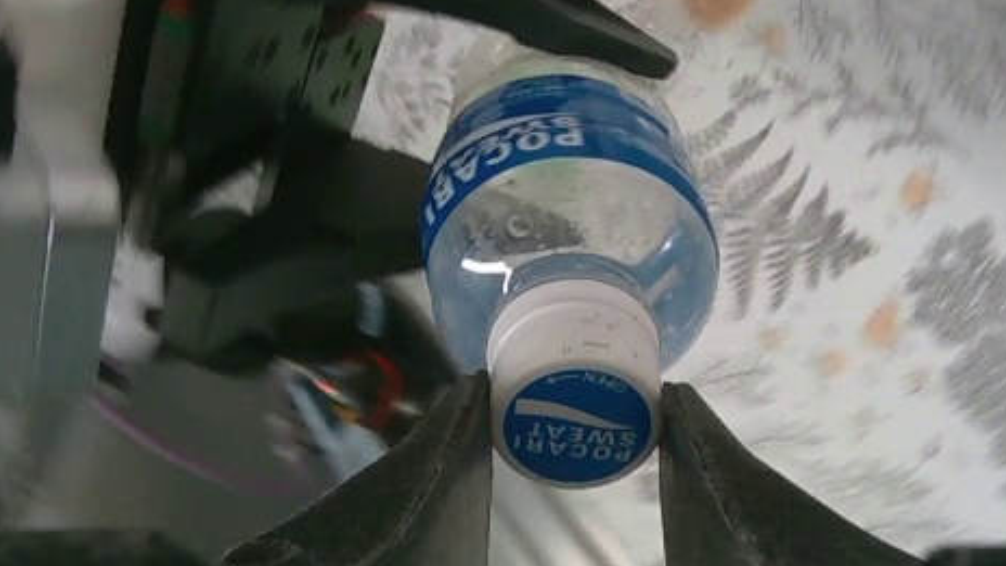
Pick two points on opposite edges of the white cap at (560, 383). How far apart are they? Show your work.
Physical size ≈ 2.7 cm
Endpoints: (491, 383), (660, 383)
Apparent size = 660 - 491 = 169 px
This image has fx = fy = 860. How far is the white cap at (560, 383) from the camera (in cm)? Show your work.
Distance from the camera = focal length * physical size / apparent size = 860 * 2.7 / 169 = 13.7 cm
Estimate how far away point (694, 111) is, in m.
0.433
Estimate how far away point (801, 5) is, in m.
0.403
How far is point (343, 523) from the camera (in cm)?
7.8
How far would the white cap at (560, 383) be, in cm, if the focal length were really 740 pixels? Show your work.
Distance from the camera = focal length * physical size / apparent size = 740 * 2.7 / 169 = 11.8 cm
